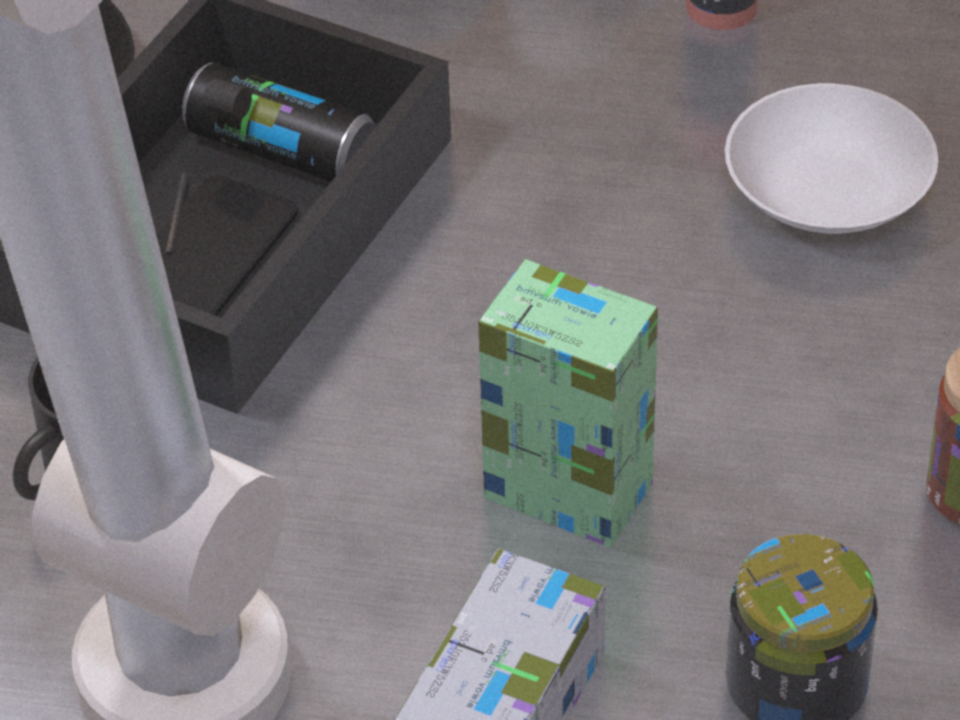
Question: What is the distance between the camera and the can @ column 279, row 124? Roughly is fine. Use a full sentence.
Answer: The estimated depth of the can @ column 279, row 124 from the camera is 2.1 m.

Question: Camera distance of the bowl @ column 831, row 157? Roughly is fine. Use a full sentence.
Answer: The distance from the camera to the bowl @ column 831, row 157 is 2.1 m.

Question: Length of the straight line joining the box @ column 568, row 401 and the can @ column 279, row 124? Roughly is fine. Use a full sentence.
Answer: The box @ column 568, row 401 and the can @ column 279, row 124 sit about 0.4 m from each other.

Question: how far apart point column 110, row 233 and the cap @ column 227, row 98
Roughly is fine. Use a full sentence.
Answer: Going straight from point column 110, row 233 to the cap @ column 227, row 98 covers 0.6 m.

